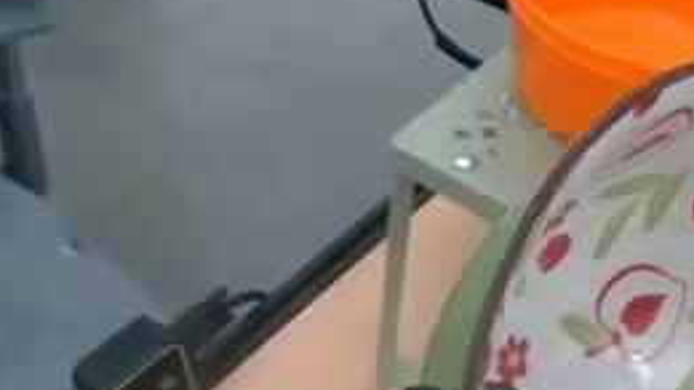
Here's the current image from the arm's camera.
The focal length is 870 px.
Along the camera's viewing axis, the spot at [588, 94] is 0.32 m out.
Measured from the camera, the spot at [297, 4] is 2.32 m away.
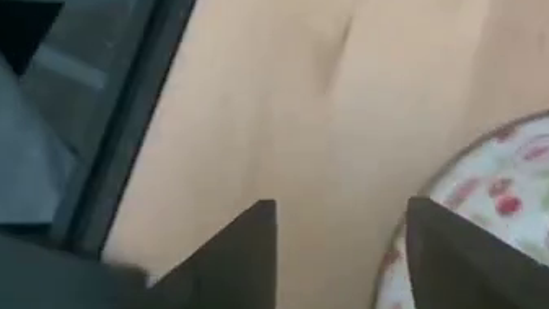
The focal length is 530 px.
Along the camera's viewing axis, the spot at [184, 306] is 0.06 m out.
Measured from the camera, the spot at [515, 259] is 0.08 m away.
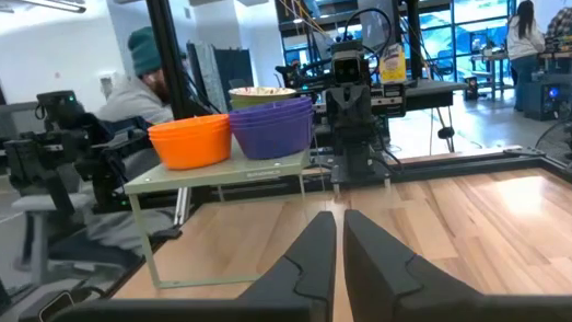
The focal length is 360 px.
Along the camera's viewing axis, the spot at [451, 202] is 0.62 m out.
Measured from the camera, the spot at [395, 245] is 0.08 m away.
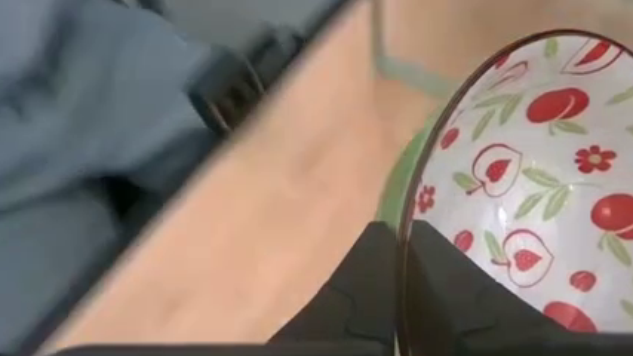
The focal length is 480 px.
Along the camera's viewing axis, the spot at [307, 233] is 0.34 m out.
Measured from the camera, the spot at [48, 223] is 0.60 m away.
